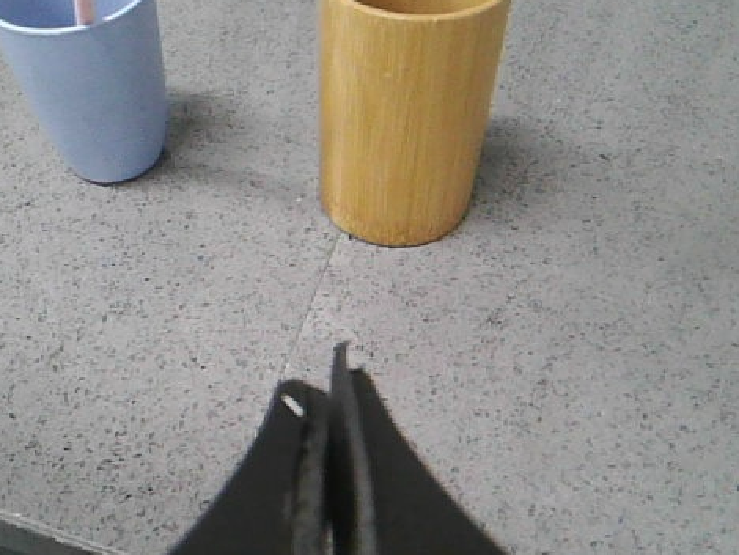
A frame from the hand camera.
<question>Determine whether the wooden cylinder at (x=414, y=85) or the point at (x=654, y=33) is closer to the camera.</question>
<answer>The wooden cylinder at (x=414, y=85) sits closer.</answer>
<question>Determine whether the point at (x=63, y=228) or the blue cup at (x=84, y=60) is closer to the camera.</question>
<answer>The blue cup at (x=84, y=60) sits closer.</answer>
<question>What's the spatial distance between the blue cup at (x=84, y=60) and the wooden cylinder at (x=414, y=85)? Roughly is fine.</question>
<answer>That's roughly 15 centimetres.</answer>
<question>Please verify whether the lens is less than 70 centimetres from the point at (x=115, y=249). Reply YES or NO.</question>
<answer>YES</answer>
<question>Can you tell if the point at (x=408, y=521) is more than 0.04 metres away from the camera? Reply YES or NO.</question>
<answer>YES</answer>
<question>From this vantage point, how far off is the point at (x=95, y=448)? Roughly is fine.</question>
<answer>I'd say 32 centimetres.</answer>
